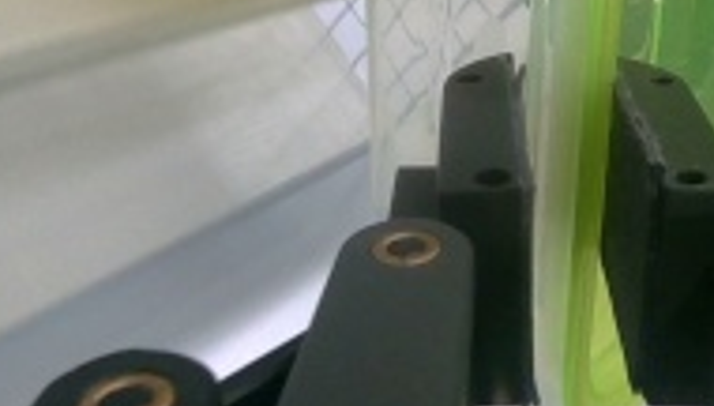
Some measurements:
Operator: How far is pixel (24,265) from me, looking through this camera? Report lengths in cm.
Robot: 34.8 centimetres.
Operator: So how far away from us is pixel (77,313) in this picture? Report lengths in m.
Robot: Estimated at 0.360 metres.
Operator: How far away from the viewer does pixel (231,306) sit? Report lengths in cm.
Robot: About 39.4 centimetres.
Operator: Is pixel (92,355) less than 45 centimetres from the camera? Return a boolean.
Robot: true
